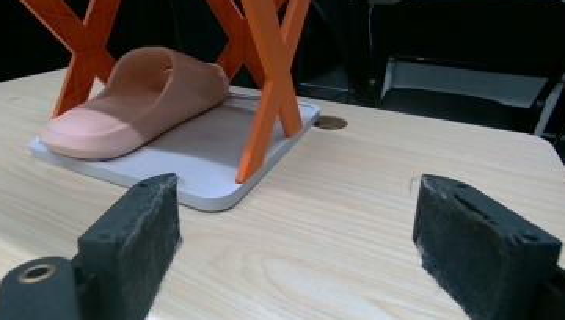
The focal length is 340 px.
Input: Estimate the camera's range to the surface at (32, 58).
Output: approximately 113.6 centimeters
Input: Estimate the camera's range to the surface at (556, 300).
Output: approximately 6.2 centimeters
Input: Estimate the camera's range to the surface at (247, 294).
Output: approximately 19.5 centimeters
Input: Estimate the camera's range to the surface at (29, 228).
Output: approximately 23.5 centimeters
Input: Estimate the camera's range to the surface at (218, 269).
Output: approximately 21.1 centimeters
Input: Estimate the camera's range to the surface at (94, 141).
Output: approximately 29.3 centimeters
